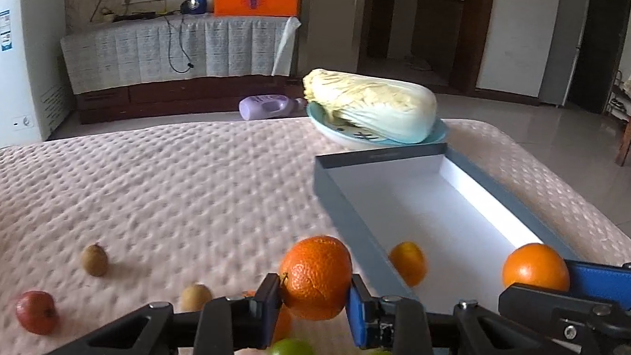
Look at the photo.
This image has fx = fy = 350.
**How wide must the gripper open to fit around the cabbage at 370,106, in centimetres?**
7.6 centimetres.

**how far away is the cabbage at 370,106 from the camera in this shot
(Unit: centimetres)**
45.1 centimetres.

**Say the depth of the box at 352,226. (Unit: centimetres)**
28.1 centimetres.

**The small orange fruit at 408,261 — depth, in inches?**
9.8 inches.

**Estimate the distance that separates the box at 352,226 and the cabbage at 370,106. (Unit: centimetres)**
23.0 centimetres.

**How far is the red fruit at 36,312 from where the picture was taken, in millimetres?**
179 millimetres.

